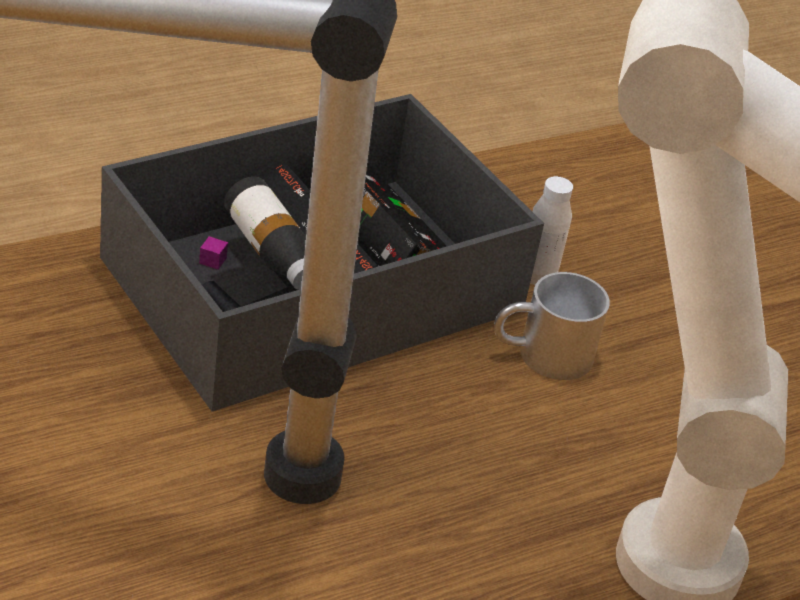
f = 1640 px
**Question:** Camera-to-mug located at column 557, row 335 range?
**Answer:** about 5.5 feet

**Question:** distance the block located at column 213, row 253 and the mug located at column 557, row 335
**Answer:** about 1.2 feet

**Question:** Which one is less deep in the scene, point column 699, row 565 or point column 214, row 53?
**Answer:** point column 699, row 565

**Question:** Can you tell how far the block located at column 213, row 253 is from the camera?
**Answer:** about 5.7 feet

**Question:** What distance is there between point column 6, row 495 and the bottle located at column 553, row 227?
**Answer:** about 2.1 feet

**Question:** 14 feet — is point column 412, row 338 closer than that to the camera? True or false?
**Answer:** true

